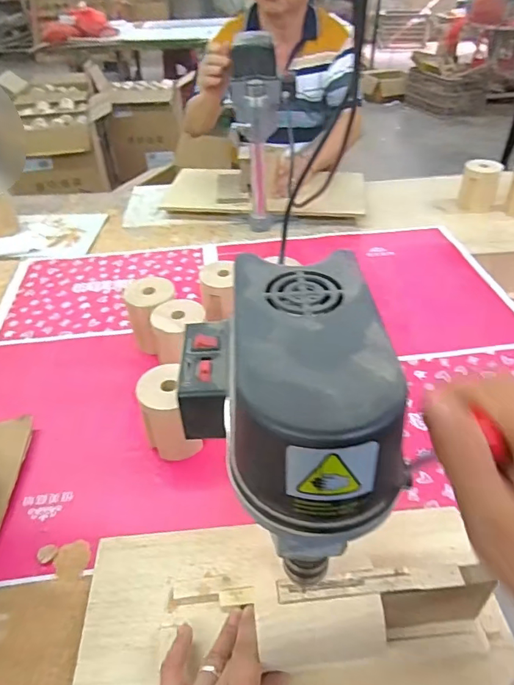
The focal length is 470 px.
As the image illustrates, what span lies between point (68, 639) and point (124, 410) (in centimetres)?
29.7

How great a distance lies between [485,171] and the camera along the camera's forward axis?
41.33 inches

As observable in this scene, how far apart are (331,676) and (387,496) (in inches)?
10.43

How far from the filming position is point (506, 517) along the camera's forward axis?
20.6 centimetres

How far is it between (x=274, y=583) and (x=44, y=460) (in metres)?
0.380

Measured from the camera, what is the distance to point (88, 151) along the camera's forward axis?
2.203 m

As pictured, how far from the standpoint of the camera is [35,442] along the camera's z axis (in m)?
0.632

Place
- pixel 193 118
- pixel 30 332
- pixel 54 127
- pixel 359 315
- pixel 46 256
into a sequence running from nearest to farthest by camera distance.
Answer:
pixel 359 315, pixel 30 332, pixel 46 256, pixel 193 118, pixel 54 127

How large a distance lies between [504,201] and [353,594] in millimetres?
1004

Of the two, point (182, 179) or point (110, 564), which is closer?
point (110, 564)

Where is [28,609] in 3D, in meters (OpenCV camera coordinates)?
(-0.232, 0.271, 0.475)

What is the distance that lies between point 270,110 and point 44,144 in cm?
159.8

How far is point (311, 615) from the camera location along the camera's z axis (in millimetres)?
360

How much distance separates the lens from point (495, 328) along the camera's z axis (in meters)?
0.790

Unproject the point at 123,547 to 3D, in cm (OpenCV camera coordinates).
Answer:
(-13.8, 21.3, 48.4)

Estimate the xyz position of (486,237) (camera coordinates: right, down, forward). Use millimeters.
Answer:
(484, -222, 984)

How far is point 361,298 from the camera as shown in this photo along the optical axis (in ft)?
0.879

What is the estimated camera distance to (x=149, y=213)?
113.1cm

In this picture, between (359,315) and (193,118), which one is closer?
(359,315)

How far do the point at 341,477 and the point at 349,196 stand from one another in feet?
3.326

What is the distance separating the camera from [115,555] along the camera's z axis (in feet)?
1.569

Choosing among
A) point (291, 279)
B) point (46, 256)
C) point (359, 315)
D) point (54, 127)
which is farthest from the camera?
point (54, 127)
